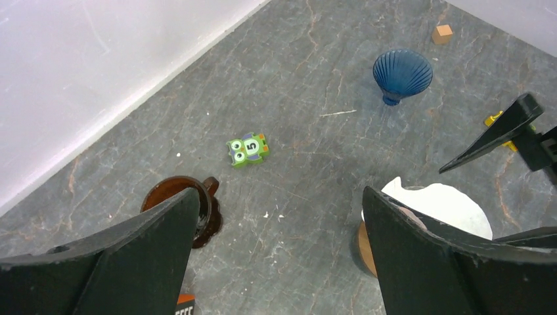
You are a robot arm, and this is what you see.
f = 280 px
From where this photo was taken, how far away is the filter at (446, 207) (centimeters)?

Roughly 25.4 centimeters

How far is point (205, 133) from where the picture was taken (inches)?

Roughly 21.3 inches

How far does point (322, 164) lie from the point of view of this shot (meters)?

Roughly 0.501 meters

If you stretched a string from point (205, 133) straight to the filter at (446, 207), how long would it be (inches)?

Roughly 16.6 inches

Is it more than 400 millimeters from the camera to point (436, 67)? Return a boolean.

True

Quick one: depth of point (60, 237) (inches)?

Roughly 19.3 inches

